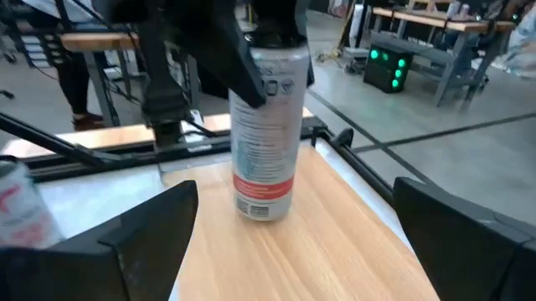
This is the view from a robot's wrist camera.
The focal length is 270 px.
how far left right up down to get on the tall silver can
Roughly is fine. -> left: 0.01 meters, up: 0.00 meters
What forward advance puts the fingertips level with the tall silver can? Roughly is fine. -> around 0.10 meters
